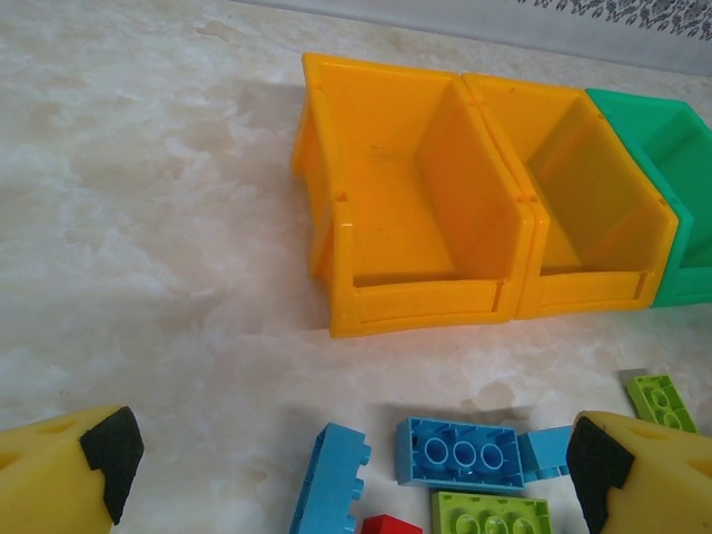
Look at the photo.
Were the blue lego seen at (446, 455) moved across to the gripper's other side, would it appear left of the gripper in the image?
A) no
B) yes
Answer: B
To approach the blue lego seen at (446, 455) from its side facing away from the gripper, should you come in from the right or left, in the camera's view?
A) right
B) left
Answer: A
Left or right: which direction should I push the blue brick seen at (542, 447) to close its gap with the photo's centre line?
A) left
B) right
Answer: A
